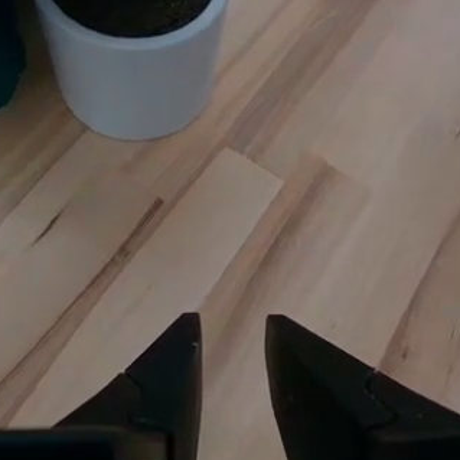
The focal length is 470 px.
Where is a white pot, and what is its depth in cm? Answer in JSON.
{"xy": [136, 82], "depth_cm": 22.6}
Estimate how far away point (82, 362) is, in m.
0.233
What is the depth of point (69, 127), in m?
0.273
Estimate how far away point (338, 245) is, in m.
0.261
